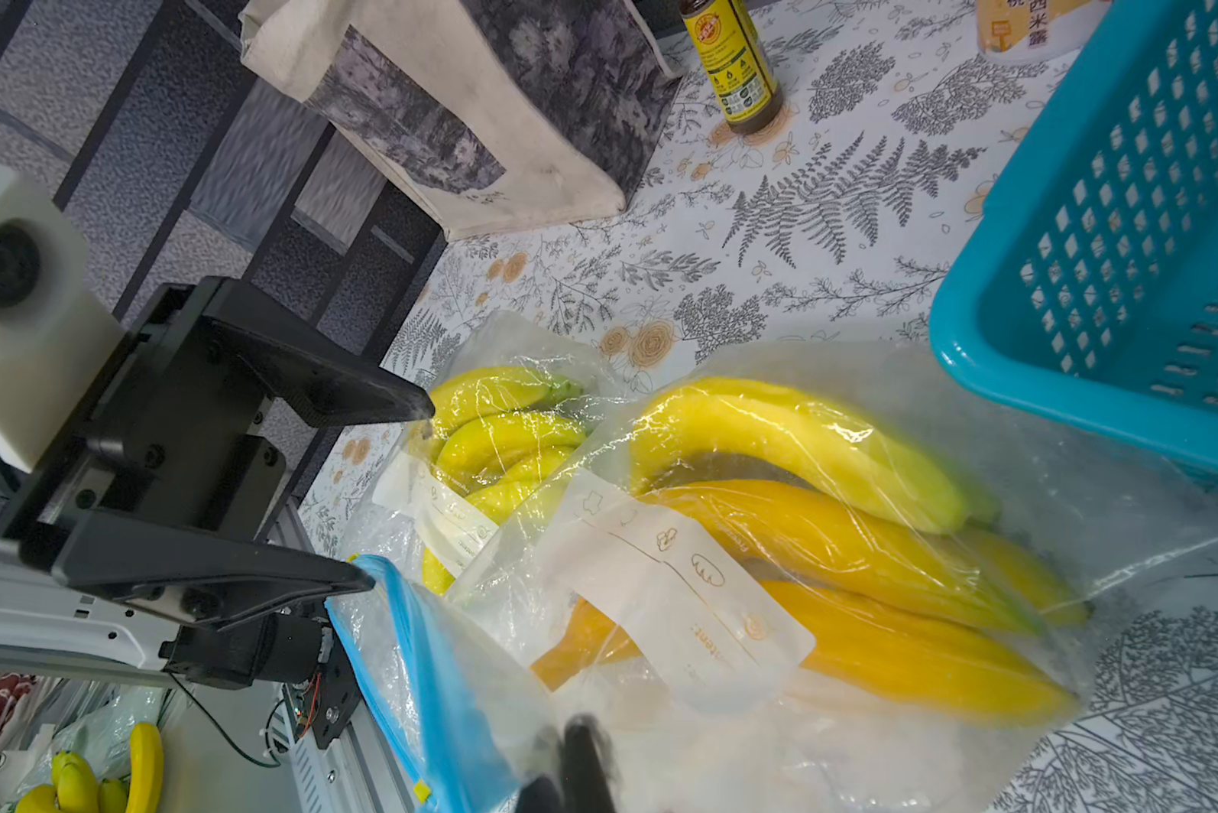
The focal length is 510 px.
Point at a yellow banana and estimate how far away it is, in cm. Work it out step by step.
Position in the image: (789, 428)
Endpoints: (633, 428), (945, 470)
Span in the image = √((945 - 633)² + (470 - 428)²) = 315 px
True span ≈ 14.2 cm
Depth = focal length × true span / span in the image = 510 × 14.2 / 315 = 23.0 cm
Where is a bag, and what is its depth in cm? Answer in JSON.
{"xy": [820, 575], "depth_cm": 20.8}
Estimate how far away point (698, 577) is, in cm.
21.7
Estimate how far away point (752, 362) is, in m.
0.342
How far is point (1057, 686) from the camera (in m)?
0.183
